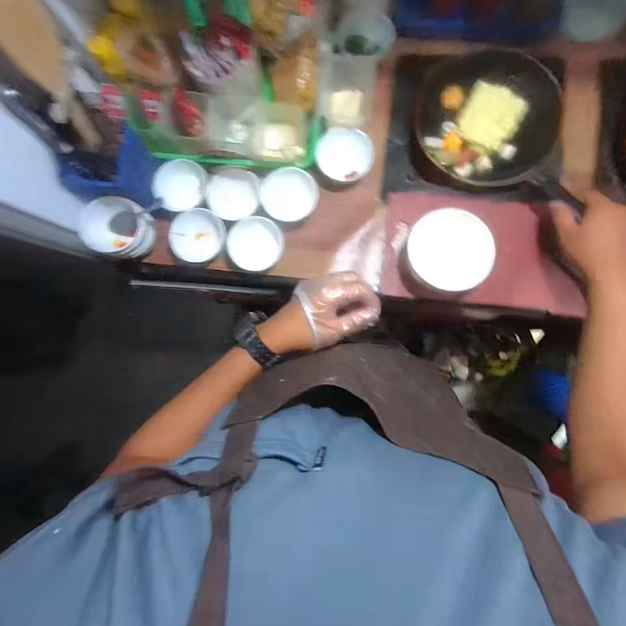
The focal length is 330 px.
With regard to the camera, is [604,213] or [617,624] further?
[604,213]

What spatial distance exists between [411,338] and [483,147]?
0.833 metres

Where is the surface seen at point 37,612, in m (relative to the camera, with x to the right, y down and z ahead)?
(-0.125, 0.136, 0.153)

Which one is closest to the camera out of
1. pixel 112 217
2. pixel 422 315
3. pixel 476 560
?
pixel 476 560

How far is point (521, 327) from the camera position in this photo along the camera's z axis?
3.958 feet

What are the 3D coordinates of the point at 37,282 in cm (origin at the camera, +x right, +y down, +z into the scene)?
(-36.4, -4.1, 42.9)

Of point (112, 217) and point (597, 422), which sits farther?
point (112, 217)

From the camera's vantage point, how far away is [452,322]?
49.37 inches

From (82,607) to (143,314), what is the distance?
21.38 inches

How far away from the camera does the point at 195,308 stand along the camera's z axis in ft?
2.500

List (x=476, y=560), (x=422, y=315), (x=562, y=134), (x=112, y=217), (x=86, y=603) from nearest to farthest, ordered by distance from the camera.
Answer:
1. (x=86, y=603)
2. (x=476, y=560)
3. (x=112, y=217)
4. (x=562, y=134)
5. (x=422, y=315)

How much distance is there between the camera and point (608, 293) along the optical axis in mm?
419

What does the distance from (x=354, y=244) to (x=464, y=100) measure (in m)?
0.320

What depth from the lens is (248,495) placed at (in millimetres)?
192

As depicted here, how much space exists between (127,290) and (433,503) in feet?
1.917

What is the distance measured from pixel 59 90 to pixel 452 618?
584mm

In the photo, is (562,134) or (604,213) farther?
(562,134)

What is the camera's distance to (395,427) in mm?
264

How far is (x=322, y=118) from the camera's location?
0.553 metres

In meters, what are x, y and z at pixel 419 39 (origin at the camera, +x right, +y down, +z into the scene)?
(0.197, -0.510, 0.598)

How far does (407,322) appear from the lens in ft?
4.220

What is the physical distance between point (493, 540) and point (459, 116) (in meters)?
0.626

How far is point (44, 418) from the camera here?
45.1 centimetres
